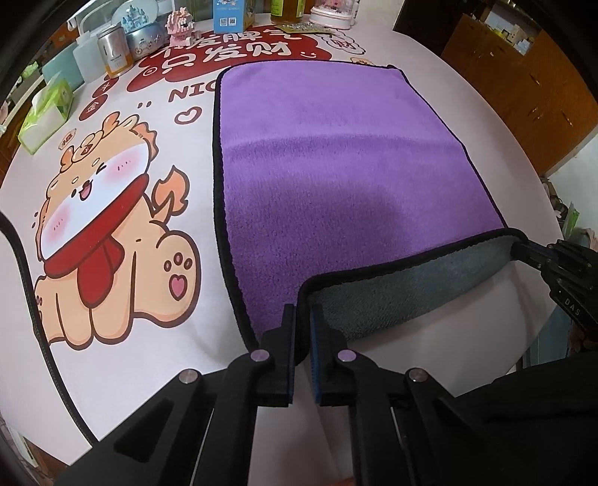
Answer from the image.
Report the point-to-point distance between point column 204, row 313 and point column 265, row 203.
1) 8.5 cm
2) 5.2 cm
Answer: 1) 8.5 cm
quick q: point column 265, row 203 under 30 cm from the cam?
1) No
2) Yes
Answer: 2) Yes
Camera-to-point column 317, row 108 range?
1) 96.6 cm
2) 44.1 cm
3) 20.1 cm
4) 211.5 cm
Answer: 3) 20.1 cm
